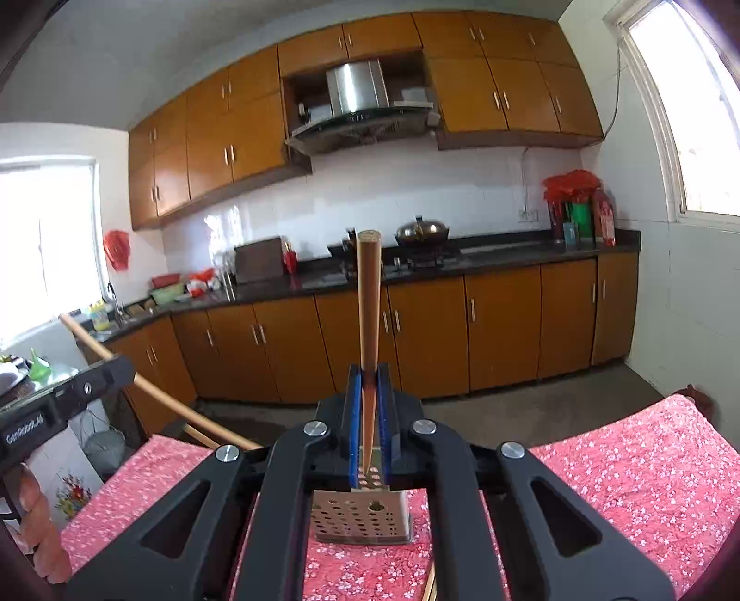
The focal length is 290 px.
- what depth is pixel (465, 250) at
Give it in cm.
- Approximately 182 cm.
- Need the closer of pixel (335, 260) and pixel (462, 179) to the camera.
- Pixel (462, 179) is closest.
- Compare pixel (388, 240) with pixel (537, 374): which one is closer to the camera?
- Pixel (537, 374) is closer to the camera.
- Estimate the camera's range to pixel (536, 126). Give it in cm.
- Roughly 124 cm.
